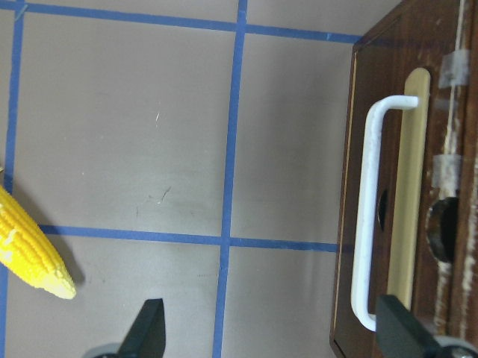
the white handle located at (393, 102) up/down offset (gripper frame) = up: 10.2cm
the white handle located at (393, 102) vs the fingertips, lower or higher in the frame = higher
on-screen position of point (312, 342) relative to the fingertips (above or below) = below
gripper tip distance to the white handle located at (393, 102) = 16.5cm
